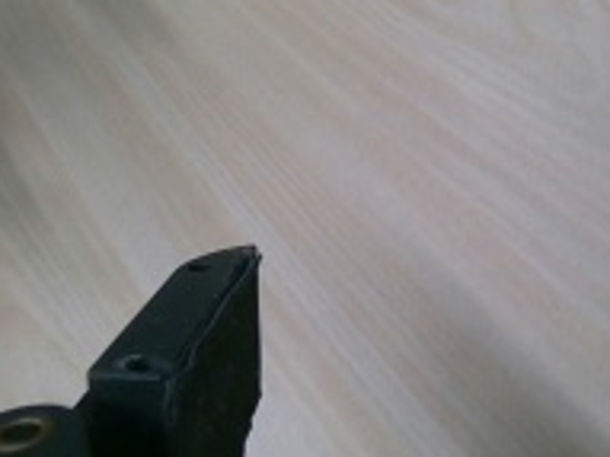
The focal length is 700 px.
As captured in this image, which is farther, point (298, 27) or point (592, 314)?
point (298, 27)

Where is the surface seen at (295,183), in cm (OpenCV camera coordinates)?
(-0.2, -1.3, 19.9)

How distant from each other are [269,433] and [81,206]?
10.1cm

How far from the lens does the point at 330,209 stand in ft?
0.62

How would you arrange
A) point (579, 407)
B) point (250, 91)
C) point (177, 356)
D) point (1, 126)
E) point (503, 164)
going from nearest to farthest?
point (177, 356), point (579, 407), point (503, 164), point (250, 91), point (1, 126)

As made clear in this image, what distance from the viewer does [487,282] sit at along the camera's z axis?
16.3 cm

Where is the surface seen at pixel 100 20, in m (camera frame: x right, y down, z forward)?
(-0.074, -0.076, 0.267)

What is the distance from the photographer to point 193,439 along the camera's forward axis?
0.240 feet

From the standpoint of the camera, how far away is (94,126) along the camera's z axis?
0.792 feet

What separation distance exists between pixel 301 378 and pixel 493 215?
0.205ft

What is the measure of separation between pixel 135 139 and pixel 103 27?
2.34 inches

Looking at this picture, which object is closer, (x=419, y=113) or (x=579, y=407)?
(x=579, y=407)

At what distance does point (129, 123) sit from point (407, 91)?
0.307 ft

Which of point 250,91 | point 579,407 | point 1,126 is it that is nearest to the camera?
point 579,407

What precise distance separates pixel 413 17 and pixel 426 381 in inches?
4.49

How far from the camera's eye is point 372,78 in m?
0.21

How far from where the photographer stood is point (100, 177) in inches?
8.98

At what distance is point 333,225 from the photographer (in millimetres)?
187

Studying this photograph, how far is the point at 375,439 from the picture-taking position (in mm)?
156

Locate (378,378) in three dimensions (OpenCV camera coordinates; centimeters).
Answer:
(1.8, 3.6, 16.3)

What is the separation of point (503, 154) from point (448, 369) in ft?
0.19

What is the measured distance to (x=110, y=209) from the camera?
0.22 meters

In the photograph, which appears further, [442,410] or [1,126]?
[1,126]
